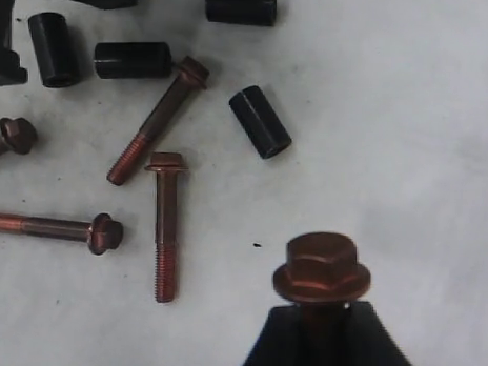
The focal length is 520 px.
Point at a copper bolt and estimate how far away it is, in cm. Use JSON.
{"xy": [192, 75], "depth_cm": 25.5}
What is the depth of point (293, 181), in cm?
26.5
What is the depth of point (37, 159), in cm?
26.9
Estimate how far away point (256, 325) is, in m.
0.26
